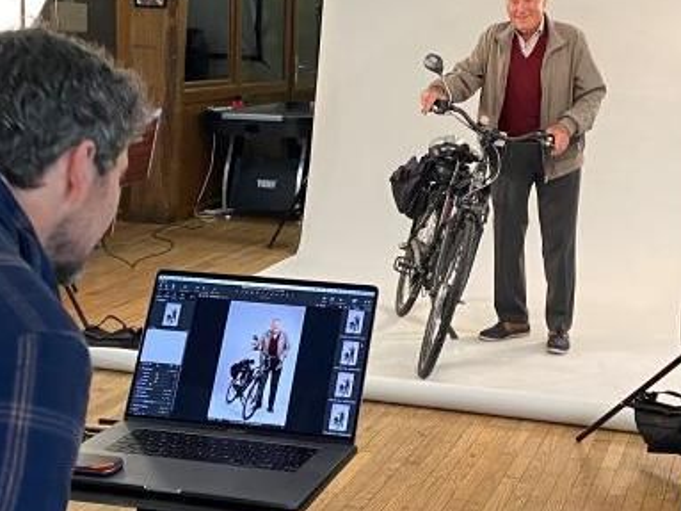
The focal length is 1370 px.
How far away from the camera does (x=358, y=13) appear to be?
686 cm

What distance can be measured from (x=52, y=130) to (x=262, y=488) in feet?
2.37

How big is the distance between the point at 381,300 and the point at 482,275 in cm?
58

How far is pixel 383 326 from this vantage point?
5.76m

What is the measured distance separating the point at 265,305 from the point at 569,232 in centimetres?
330

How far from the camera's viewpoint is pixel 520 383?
5014 millimetres

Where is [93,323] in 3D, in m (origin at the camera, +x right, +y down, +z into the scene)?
(-1.04, 0.28, 5.81)

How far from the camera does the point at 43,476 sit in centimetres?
117

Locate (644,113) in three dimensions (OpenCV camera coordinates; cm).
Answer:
(143, -67, 639)

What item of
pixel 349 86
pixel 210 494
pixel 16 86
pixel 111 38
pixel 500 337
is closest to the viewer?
pixel 16 86

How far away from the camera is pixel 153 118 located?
148cm

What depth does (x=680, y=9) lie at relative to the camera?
20.7 feet

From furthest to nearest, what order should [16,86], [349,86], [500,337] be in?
[349,86]
[500,337]
[16,86]

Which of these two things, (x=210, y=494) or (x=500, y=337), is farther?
(x=500, y=337)

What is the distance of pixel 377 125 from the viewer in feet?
22.4

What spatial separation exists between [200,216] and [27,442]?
294 inches

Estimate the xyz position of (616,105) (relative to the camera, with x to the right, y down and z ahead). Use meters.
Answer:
(1.31, -0.71, 6.44)

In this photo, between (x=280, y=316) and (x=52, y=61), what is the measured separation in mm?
1042

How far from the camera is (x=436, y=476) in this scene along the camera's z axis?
414 centimetres

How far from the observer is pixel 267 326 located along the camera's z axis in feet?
7.46

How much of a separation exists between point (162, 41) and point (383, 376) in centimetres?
357

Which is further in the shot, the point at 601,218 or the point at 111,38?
the point at 111,38

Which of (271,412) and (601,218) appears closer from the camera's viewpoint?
(271,412)
